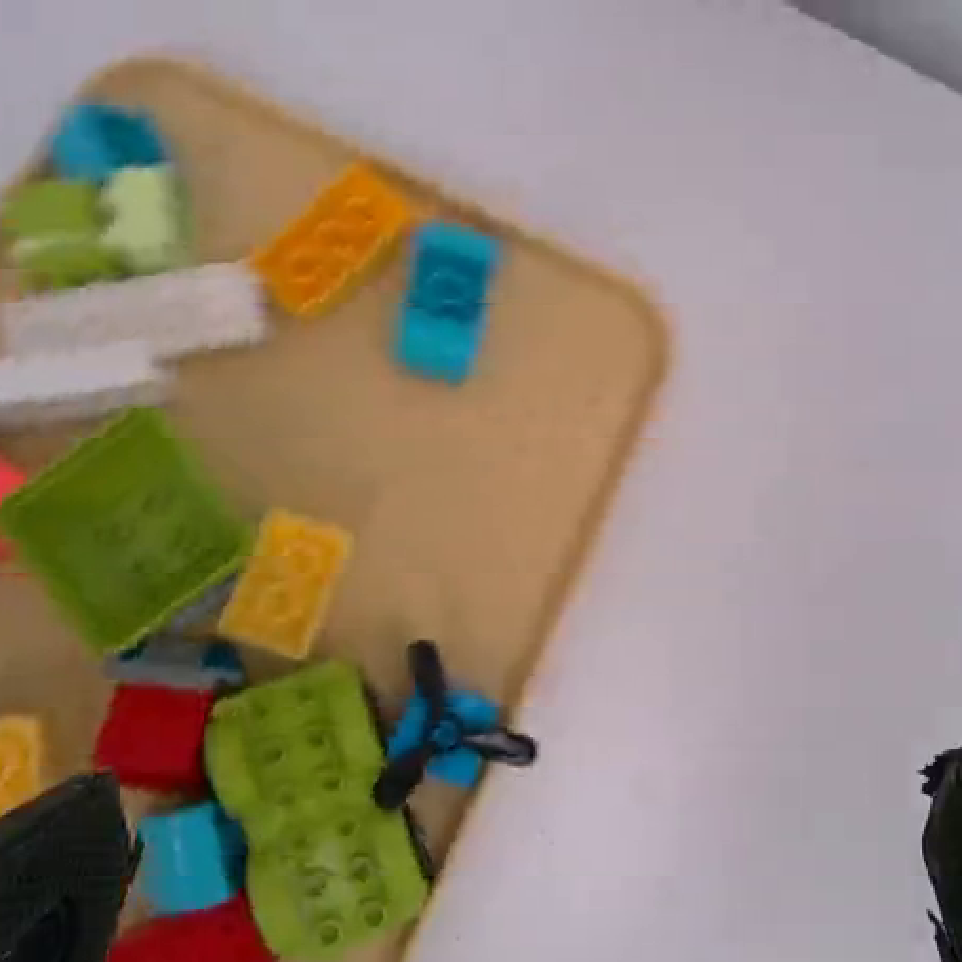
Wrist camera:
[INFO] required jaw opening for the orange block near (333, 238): 3.4 cm
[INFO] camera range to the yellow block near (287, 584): 30.0 cm
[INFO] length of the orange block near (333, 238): 6.7 cm
